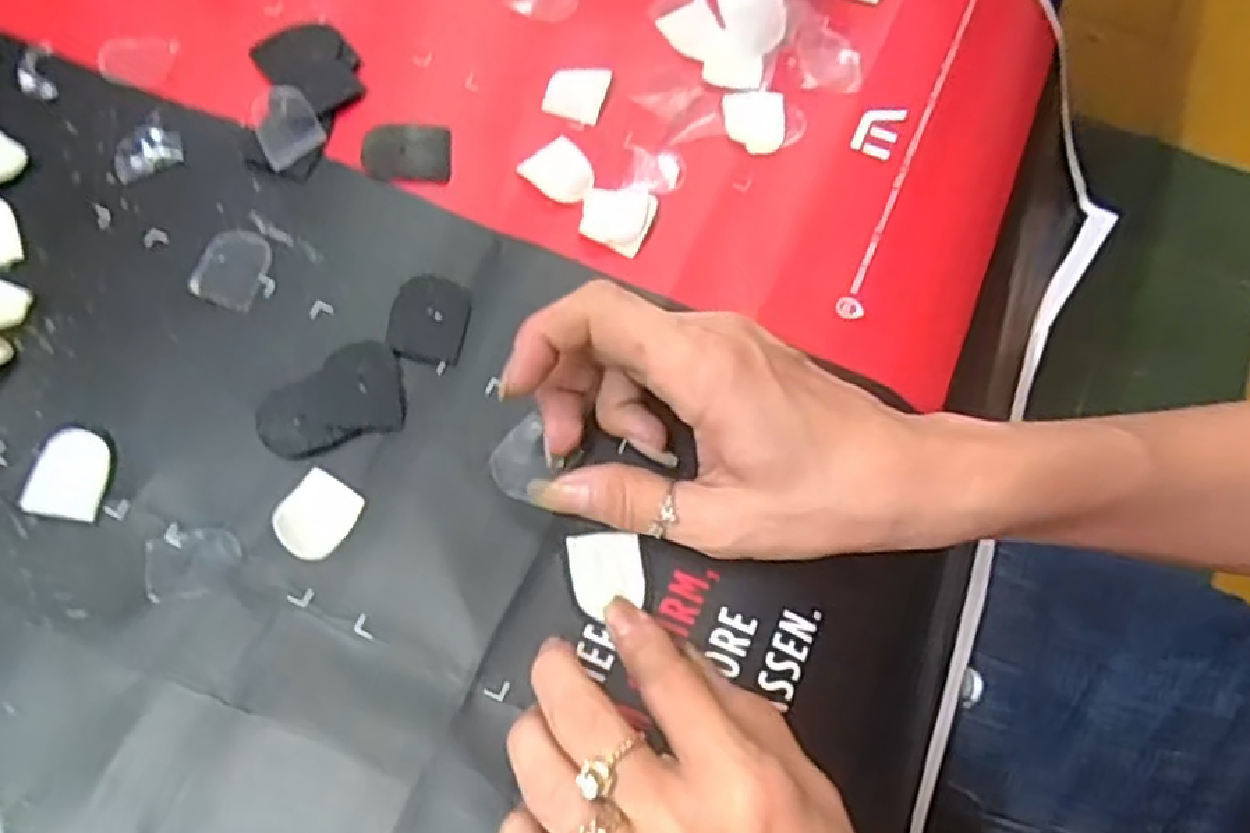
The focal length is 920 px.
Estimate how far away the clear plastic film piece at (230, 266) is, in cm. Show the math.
Opposite edges: (255, 232), (214, 306)
Actual span: about 3.1 cm
Apparent span = sqrt((255 - 214)^2 + (306 - 232)^2) = 85 px
Distance = focal length * actual span / apparent span = 920 * 3.1 / 85 = 33.6 cm
